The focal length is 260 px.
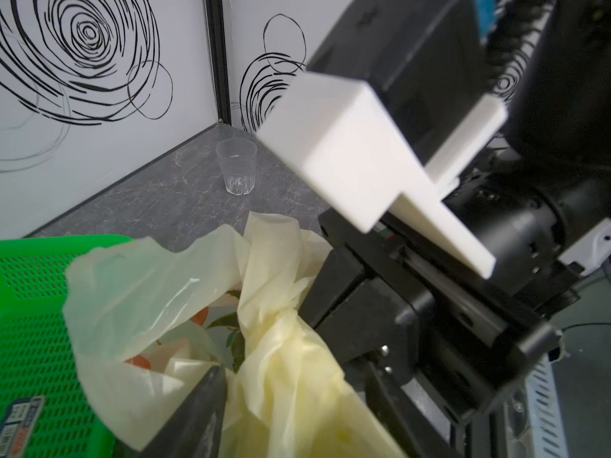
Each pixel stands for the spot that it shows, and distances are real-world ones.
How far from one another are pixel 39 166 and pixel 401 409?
64.8 cm

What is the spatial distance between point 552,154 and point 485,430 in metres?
0.37

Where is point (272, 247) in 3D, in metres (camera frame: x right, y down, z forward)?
(-0.017, 0.009, 0.131)

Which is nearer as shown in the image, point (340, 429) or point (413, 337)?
point (340, 429)

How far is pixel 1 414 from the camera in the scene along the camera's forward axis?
0.27m

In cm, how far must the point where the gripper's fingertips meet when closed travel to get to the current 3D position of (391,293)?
4.7

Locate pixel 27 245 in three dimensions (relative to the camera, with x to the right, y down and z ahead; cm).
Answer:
(-35.0, 2.0, 30.6)

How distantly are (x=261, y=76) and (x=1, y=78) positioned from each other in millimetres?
512

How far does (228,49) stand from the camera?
0.71 meters

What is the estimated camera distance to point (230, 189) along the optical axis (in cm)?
56.6

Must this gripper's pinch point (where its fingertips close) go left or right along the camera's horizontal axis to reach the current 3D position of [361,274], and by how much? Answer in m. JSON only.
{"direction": "right", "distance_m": 0.028}

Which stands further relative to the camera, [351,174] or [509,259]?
[509,259]

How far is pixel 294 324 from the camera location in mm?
101

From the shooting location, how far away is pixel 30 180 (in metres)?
0.44

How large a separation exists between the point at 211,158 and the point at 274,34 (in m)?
0.33

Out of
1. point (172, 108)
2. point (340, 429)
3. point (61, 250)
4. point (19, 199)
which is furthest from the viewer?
point (172, 108)

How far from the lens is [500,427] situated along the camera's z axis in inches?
13.13

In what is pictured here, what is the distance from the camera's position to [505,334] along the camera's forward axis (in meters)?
0.09

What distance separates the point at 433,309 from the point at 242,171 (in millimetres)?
499

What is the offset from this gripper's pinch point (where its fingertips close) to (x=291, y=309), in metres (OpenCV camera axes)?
(-0.002, -0.018, 0.017)

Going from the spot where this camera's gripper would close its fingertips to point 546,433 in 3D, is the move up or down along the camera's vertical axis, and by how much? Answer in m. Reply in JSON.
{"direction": "down", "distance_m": 0.191}

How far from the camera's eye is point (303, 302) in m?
0.12

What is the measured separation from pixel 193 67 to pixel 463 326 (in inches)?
31.54

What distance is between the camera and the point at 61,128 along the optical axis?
0.46 m

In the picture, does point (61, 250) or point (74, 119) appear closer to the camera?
point (61, 250)

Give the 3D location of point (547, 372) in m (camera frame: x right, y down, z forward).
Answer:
(0.353, 0.197, 0.389)

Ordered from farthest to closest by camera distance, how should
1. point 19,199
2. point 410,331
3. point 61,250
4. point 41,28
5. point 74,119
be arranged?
point 74,119 → point 19,199 → point 41,28 → point 61,250 → point 410,331
